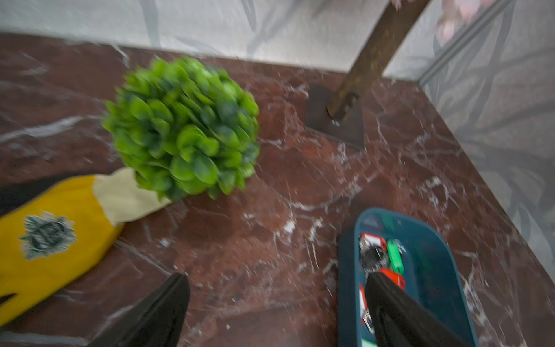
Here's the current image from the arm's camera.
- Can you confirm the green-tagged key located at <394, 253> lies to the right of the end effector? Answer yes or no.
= yes
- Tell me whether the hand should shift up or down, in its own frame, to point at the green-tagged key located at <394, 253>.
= down
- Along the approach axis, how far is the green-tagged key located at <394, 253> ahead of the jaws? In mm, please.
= 175
